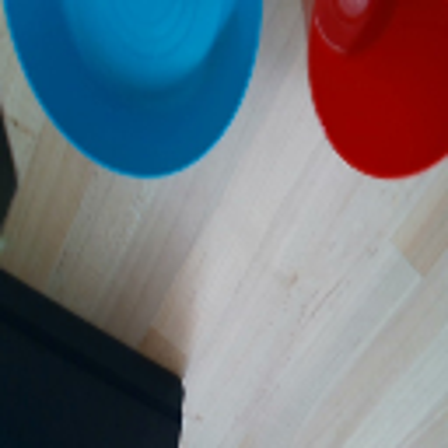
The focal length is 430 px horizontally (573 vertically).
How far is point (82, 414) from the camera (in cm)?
25.0
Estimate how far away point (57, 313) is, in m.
0.284
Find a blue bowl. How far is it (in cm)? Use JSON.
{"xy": [134, 120], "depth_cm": 23.1}
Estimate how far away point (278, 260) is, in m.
0.284
